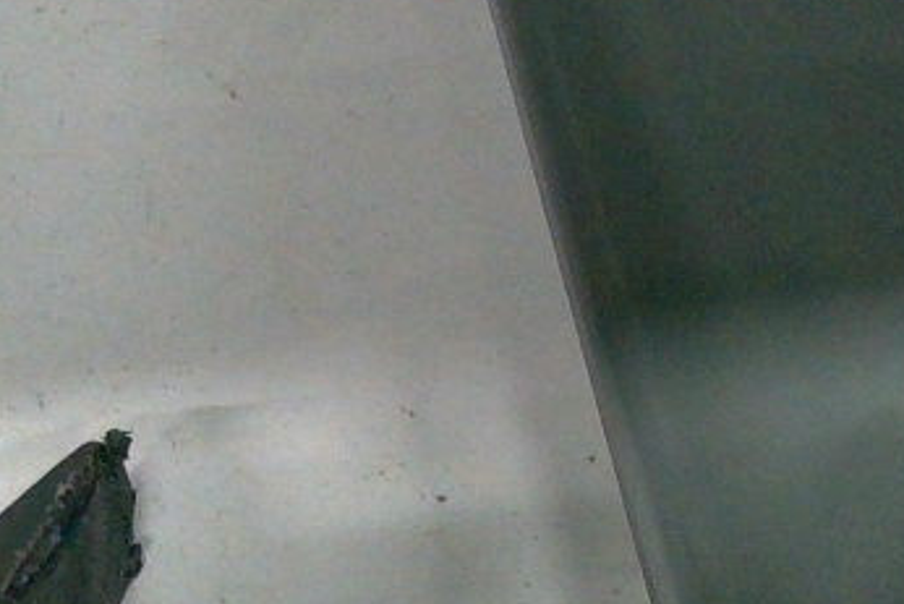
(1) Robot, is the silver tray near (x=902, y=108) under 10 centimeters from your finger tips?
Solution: Yes
